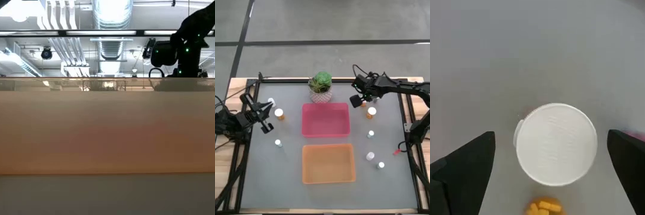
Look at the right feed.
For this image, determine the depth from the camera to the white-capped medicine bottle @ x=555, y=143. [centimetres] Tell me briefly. Depth: 10.8 cm.
